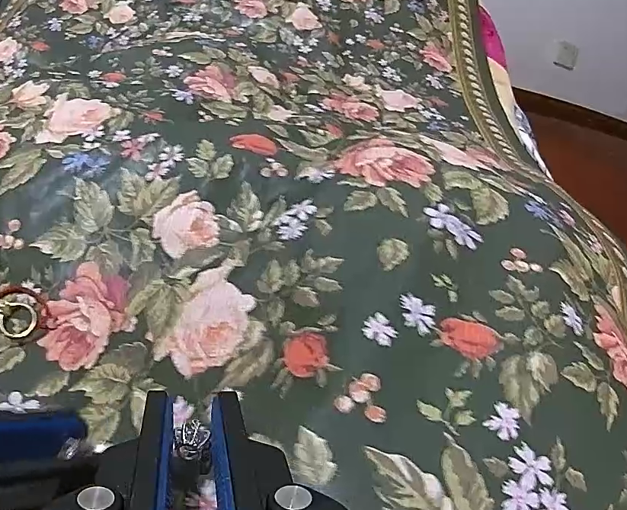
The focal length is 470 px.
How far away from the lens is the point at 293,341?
0.520 ft

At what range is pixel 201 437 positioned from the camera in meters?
0.136

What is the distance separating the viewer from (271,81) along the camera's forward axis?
1.424ft

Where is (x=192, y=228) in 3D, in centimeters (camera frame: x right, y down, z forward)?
(-5.8, -1.3, 22.3)

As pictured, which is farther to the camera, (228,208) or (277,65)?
(277,65)

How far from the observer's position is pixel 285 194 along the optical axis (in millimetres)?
239

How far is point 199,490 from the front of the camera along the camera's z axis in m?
0.114

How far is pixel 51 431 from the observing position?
12.8 centimetres

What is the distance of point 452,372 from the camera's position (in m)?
0.147

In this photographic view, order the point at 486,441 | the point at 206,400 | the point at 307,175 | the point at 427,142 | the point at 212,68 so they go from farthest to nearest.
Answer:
the point at 212,68
the point at 427,142
the point at 307,175
the point at 206,400
the point at 486,441

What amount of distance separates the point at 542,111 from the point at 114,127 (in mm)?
1725

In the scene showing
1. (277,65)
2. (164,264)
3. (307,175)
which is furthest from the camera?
(277,65)

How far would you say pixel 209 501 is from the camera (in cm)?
11.1

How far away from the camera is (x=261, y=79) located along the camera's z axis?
1.390ft

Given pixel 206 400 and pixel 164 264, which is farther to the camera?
pixel 164 264

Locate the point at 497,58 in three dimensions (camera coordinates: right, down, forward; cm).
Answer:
(30.6, -30.3, 65.9)

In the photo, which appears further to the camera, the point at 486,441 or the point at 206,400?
the point at 206,400

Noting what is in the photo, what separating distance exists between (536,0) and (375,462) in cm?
166.7

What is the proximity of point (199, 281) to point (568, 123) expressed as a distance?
1.852 m

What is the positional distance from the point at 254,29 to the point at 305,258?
473mm

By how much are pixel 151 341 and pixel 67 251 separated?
7.8 cm

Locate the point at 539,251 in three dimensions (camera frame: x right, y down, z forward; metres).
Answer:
(0.109, -0.003, 0.206)

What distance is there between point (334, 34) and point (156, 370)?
0.541 metres
